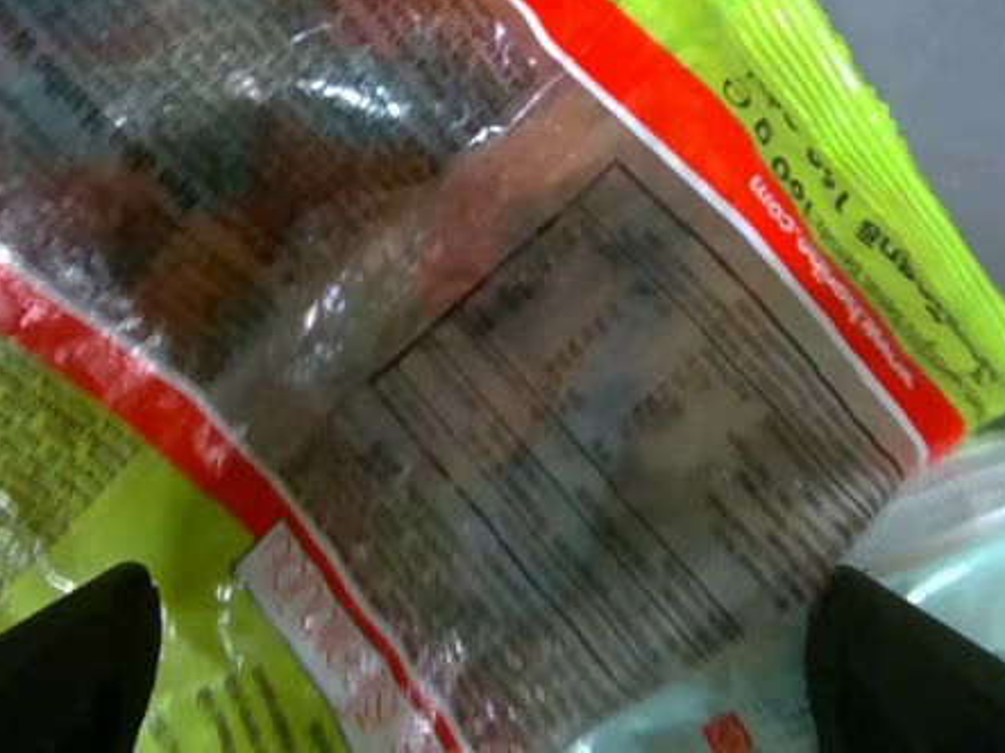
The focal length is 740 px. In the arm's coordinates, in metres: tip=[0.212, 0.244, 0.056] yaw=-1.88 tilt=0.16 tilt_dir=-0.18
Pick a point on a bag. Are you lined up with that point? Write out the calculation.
Bag: pixel (348, 275)
Spot straight below the gripper: (469, 607)
Gap right in the image ~ -0.016 m
Gap up in the image ~ 0.041 m
Image right, in the arm's axes = (cos(yaw), sin(yaw)) = (cos(-1.88), sin(-1.88)) = (-0.304, -0.953)
Image up, in the arm's axes = (-sin(yaw), cos(yaw)) = (0.953, -0.304)
Move = gap right * image right + gap up * image up = -0.016 * (-0.304, -0.953) + 0.041 * (0.953, -0.304) = (0.044, 0.003) m
New position = tip + move = (0.212, 0.244) + (0.044, 0.003) = (0.256, 0.247) m
Length of the move = sqrt(0.044**2 + 0.003**2) = 0.044 m
Lined up (within 0.02 m)? 0.044 >= 0.02, so no
